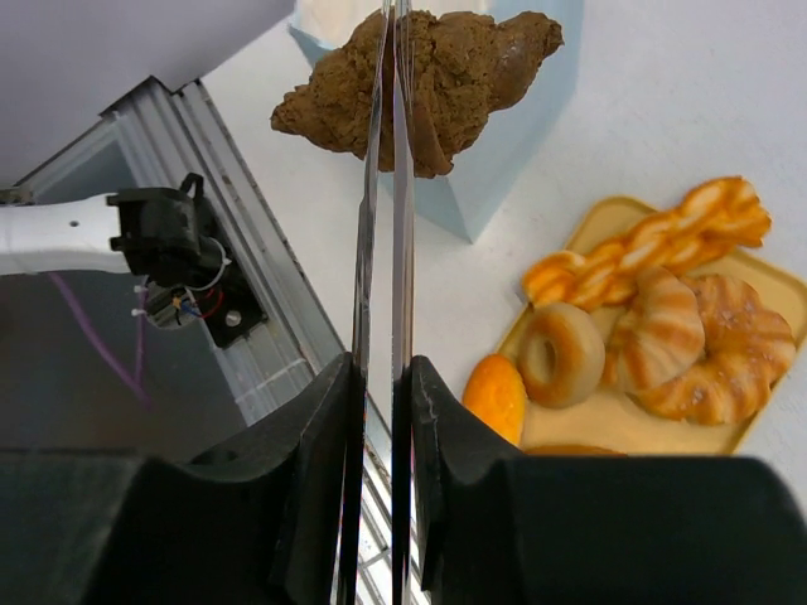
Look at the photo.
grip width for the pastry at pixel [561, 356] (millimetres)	75
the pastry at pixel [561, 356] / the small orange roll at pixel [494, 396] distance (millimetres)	70
